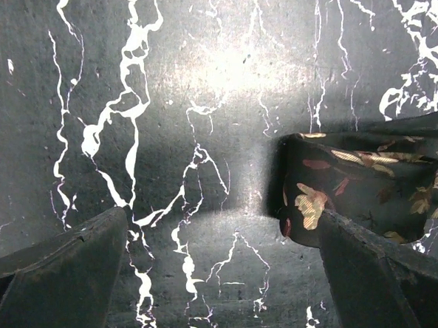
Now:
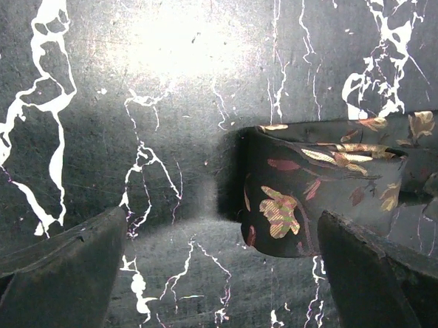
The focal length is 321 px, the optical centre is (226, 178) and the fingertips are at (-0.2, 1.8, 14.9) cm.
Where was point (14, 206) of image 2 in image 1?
[97, 190]
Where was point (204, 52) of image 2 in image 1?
[253, 70]
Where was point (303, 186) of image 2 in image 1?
[333, 183]
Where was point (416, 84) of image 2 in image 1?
out of view
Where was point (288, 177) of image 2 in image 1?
[320, 175]
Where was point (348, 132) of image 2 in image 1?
[385, 142]
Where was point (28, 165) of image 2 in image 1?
[110, 159]
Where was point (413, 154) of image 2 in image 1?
out of view
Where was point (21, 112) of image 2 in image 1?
[109, 117]
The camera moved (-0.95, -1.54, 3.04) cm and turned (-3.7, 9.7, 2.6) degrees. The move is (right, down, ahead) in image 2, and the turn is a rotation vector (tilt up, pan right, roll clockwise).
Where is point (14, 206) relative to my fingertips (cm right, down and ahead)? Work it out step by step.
Match in image 1: (97, 190)
Lens distortion: small
Corrected for the turn = (97, 190) rotated by (3.7, -9.7, -2.6) degrees = (29, 177)
Disparity in y = 177 - 206 = -29 px
Pixels from centre = 177 - 178 = -1 px
Depth = (focal length * move down - pixels from centre * move ahead) / disparity = (321 * (-1.54) - (-1) * 3.04) / (-29) = (-494.34 - (-3.04)) / (-29) = -491.3 / (-29) = 16.9 cm
Right of the camera = (x - centre x) * depth / focal length = (14 - 226) * 16.9 / 321 = -11.2 cm
Down from the camera = (y - centre y) * depth / focal length = (206 - 178) * 16.9 / 321 = 1.5 cm
Offset = (right, down, depth) - fingertips = (-11.2, 1.5, 16.9) - (-0.2, 1.8, 14.9) = (-11.0, -0.3, 2.0) cm
Would the fingertips close on that exact spot? no
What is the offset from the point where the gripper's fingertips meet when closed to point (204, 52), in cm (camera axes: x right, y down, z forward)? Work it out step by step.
Match in image 1: (253, 70)
Lens distortion: small
Corrected for the turn = (253, 70) rotated by (3.7, -9.7, -2.6) degrees = (193, 46)
Disparity in x = 193 - 204 = -11 px
Pixels from centre = 193 - 226 = -33 px
Depth = (focal length * move right - pixels from centre * move ahead) / disparity = (321 * (-0.95) - (-33) * 3.04) / (-11) = (-304.95 - (-100.32)) / (-11) = -204.63 / (-11) = 18.6 cm
Right of the camera = (x - centre x) * depth / focal length = (204 - 226) * 18.6 / 321 = -1.3 cm
Down from the camera = (y - centre y) * depth / focal length = (52 - 178) * 18.6 / 321 = -7.3 cm
Offset = (right, down, depth) - fingertips = (-1.3, -7.3, 18.6) - (-0.2, 1.8, 14.9) = (-1.1, -9.1, 3.7) cm
Would the fingertips close on that exact spot? no
